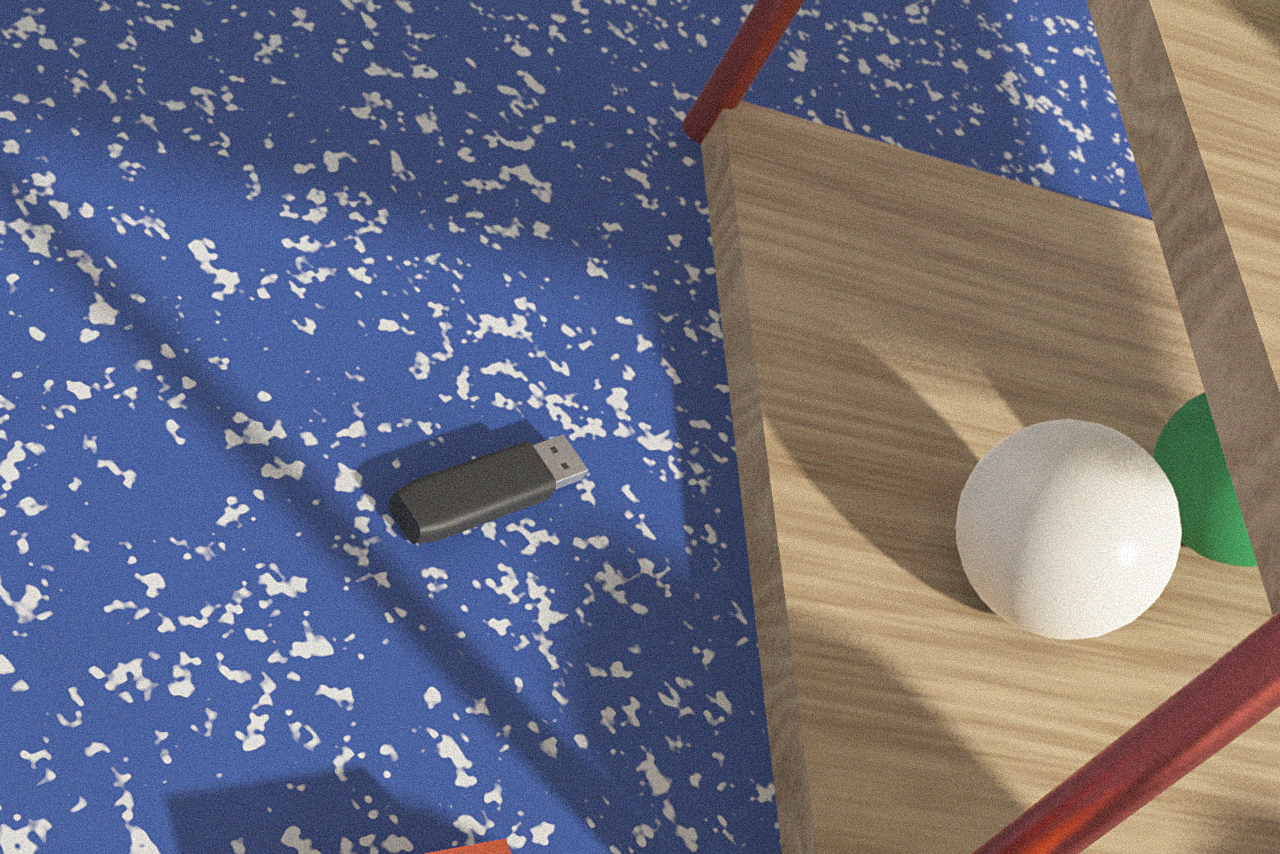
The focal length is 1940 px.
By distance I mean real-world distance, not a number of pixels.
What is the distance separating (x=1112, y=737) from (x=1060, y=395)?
117 mm

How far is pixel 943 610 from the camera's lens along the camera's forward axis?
0.506 meters

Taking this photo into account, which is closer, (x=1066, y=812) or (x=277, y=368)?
(x=1066, y=812)

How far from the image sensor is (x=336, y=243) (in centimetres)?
51.6

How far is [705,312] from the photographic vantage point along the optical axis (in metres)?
0.560

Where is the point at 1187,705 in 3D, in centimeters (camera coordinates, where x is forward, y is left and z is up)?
(32.6, -9.2, -4.7)

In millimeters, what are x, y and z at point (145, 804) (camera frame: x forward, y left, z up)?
(401, 102, -78)

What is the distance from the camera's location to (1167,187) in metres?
0.371

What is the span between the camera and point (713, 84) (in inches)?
23.20

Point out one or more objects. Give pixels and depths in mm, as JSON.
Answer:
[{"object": "ball", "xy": [1068, 529], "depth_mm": 474}]

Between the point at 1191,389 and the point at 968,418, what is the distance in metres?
0.095

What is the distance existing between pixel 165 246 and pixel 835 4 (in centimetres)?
28.7

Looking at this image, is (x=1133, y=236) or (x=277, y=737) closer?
(x=277, y=737)

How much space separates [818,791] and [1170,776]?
0.133 m

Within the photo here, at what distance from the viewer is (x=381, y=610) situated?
453 millimetres

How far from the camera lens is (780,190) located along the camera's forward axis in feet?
1.905

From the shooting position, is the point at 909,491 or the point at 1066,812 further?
the point at 909,491

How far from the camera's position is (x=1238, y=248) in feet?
1.148
